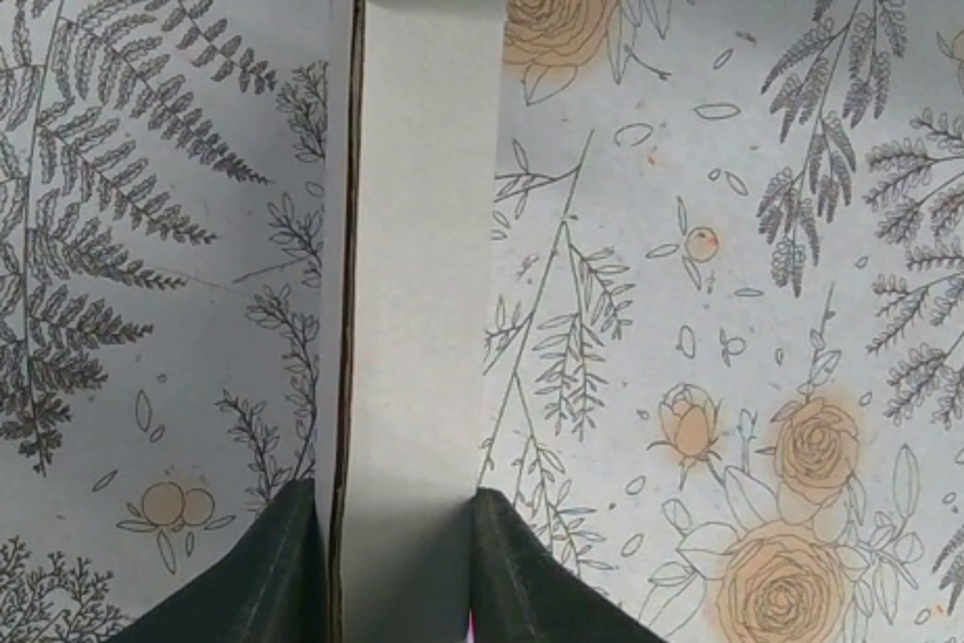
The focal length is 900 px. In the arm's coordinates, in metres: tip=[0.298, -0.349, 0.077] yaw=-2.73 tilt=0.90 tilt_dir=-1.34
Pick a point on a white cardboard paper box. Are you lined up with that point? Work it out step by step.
White cardboard paper box: at (418, 46)
Spot straight below the gripper: (400, 502)
Error right in the image ≈ -0.001 m
Error up in the image ≈ 0.070 m
Image right, in the arm's axes = (cos(yaw), sin(yaw)) = (cos(-2.73), sin(-2.73)) = (-0.916, -0.400)
Image up, in the arm's axes = (-sin(yaw), cos(yaw)) = (0.400, -0.916)
Move = error right · image right + error up · image up = -0.001 · (-0.916, -0.400) + 0.070 · (0.400, -0.916) = (0.029, -0.064) m
Target = tip + move = (0.298, -0.349) + (0.029, -0.064) = (0.327, -0.413) m
Distance to move = √(0.029² + (-0.064)²) = 0.070 m
Lined up (within 0.02 m)? 0.070 ≥ 0.02, so no
